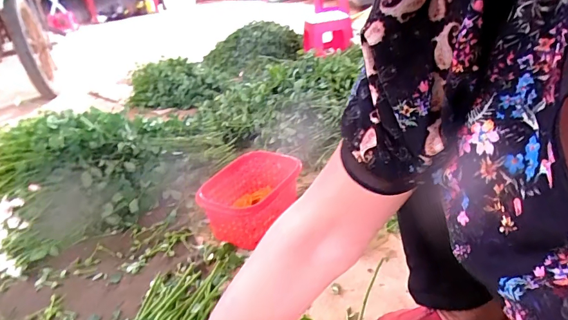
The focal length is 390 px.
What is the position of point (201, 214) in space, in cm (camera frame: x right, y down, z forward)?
(-21.5, 14.2, 101.9)

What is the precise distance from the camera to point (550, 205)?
0.648 ft

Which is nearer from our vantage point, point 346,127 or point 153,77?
point 346,127

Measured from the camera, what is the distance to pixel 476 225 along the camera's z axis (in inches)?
10.04

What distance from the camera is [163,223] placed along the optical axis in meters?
0.990

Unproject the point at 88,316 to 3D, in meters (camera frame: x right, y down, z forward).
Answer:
(-0.367, 0.294, 0.734)

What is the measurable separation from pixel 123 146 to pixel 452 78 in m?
0.996

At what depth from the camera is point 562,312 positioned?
198 mm

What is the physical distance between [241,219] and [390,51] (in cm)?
62.5

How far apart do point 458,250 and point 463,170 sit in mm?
63

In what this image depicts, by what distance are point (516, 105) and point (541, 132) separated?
0.063ft

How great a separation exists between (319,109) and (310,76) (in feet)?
0.566

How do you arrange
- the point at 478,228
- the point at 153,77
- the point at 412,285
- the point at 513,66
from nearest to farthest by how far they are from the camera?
1. the point at 513,66
2. the point at 478,228
3. the point at 412,285
4. the point at 153,77

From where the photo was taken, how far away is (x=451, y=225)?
0.281 meters

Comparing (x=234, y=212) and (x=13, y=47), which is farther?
(x=13, y=47)

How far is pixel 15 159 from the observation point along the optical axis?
90.8 centimetres

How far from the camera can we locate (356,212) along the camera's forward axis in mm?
331

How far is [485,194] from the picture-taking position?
24.2 centimetres

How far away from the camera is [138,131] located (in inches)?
45.06

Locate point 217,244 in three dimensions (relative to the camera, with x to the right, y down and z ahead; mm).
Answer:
(-154, 196, 907)

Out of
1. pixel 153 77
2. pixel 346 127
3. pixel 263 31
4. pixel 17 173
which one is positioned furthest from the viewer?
pixel 263 31

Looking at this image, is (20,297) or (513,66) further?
(20,297)

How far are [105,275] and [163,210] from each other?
0.242m
